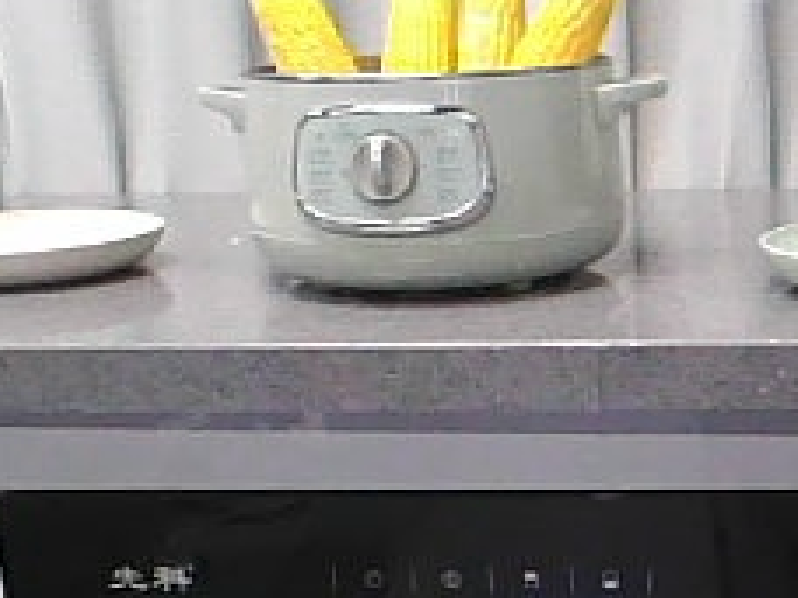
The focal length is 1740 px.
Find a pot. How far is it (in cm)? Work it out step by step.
Position in the image: (397, 183)
Edge pixels: (249, 183), (620, 171)
Span in the image = sqrt((620 - 249)^2 + (183 - 171)^2) = 371 px
True span ≈ 23.0 cm
Depth = focal length * true span / span in the image = 1740 * 23.0 / 371 = 107.9 cm
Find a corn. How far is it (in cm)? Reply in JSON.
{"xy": [302, 36], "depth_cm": 111.8}
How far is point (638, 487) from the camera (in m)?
0.987
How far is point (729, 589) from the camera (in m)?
1.005
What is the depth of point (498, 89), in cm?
102.4
